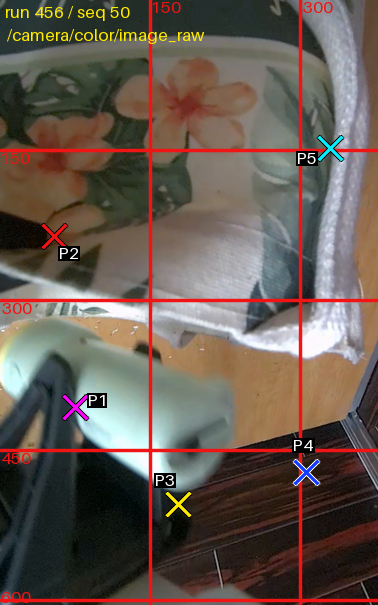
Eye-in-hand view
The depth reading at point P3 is eight inches.
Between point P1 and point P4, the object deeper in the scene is point P4.
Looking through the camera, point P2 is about four inches away.
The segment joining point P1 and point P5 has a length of five inches.
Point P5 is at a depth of four inches.
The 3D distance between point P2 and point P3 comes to six inches.
